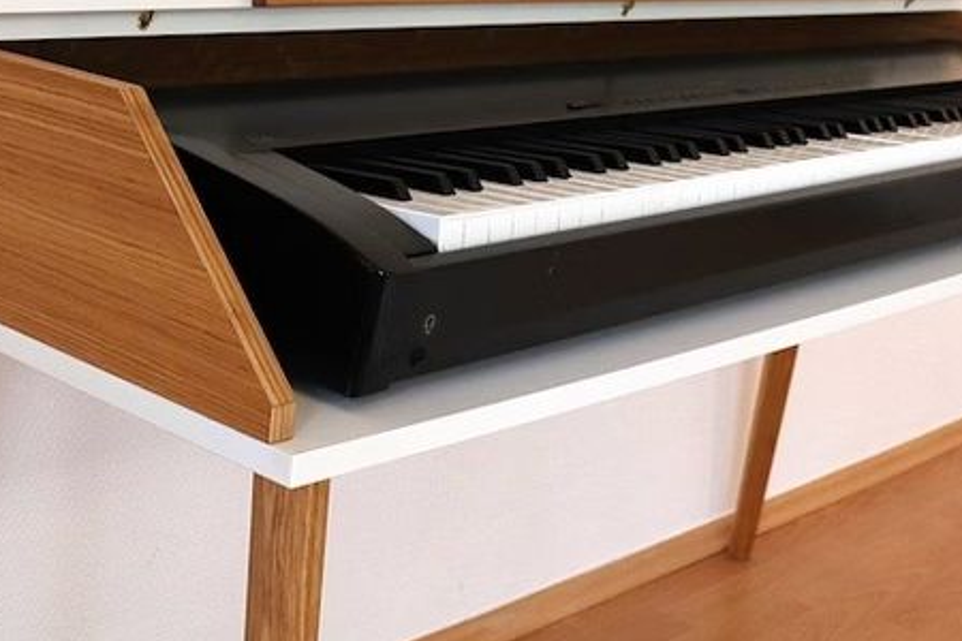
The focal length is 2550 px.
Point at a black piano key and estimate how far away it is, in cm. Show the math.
Location: (623, 146)
Edge pixels: (578, 137), (661, 159)
Apparent span = sqrt((661 - 578)^2 + (159 - 137)^2) = 86 px
Actual span: about 7.6 cm
Depth = focal length * actual span / apparent span = 2550 * 7.6 / 86 = 225.3 cm
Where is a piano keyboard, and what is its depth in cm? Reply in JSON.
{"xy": [697, 154], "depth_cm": 226.7}
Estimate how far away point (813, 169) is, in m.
2.272
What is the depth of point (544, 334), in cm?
200.8
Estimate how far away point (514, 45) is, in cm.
254.5
